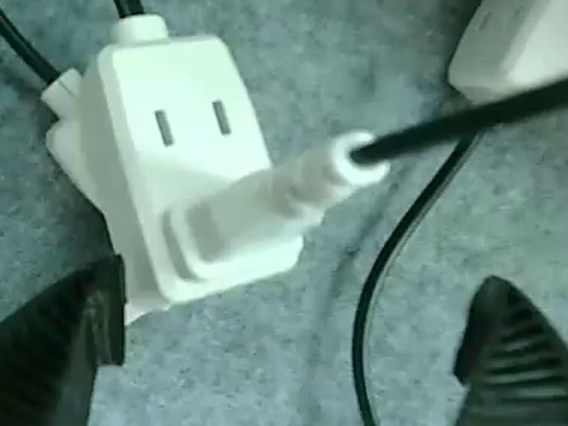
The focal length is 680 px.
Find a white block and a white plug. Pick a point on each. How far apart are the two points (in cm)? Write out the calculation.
White block: at (167, 143), depth ≈ 14.3 cm
White plug: at (234, 217), depth ≈ 12.5 cm
Difference across the image ≈ 1.9 cm
Depth difference = 14.3 - 12.5 = 1.8 cm
Straight-line distance = √(difference across the image² + depth difference²) = √(1.9² + 1.8²) = 2.6 cm
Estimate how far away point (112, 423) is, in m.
0.18
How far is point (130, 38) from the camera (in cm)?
14.7
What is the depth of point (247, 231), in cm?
12.3
